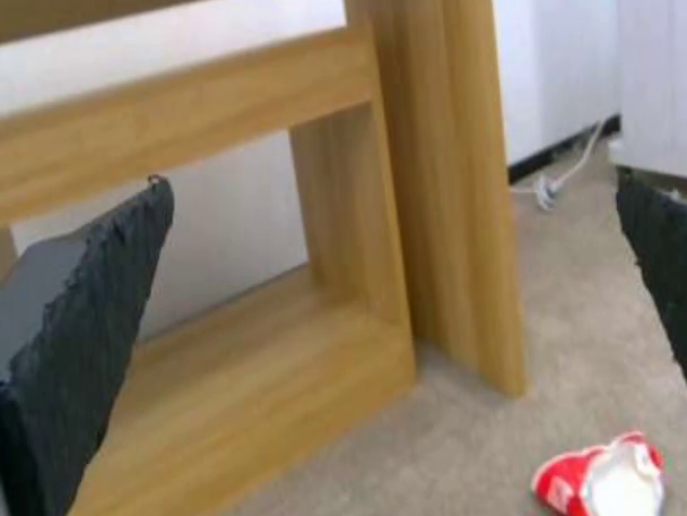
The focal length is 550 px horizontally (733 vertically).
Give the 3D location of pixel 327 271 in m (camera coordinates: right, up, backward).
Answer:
(-0.034, -0.019, -1.149)

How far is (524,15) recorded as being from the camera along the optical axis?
1642 mm

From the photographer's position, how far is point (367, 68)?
83.1 centimetres

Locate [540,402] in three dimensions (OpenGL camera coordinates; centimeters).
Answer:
(30.5, -16.7, -85.6)

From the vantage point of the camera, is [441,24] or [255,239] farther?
[255,239]

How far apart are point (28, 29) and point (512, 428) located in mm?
841

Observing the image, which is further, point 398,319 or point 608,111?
point 608,111

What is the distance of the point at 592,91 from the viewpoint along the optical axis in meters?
1.83

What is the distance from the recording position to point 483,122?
768mm

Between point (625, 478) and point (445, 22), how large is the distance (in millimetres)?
502

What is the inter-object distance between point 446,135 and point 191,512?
56.3 centimetres

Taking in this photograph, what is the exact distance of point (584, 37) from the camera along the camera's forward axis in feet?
5.83

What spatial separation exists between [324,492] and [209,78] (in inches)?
18.31

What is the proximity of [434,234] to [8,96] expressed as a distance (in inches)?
32.58

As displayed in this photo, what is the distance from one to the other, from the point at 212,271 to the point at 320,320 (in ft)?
1.19

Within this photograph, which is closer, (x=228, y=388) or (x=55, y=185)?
(x=55, y=185)

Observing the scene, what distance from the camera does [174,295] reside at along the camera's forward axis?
1245mm

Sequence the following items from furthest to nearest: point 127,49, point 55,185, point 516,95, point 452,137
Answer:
1. point 516,95
2. point 127,49
3. point 452,137
4. point 55,185

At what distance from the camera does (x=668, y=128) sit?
1297mm

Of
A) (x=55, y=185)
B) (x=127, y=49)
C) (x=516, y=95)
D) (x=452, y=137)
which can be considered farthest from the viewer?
(x=516, y=95)

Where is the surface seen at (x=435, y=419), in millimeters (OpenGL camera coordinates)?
(146, -190, -883)

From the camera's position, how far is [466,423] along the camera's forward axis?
85.8cm

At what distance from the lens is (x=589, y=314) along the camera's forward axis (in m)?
1.02
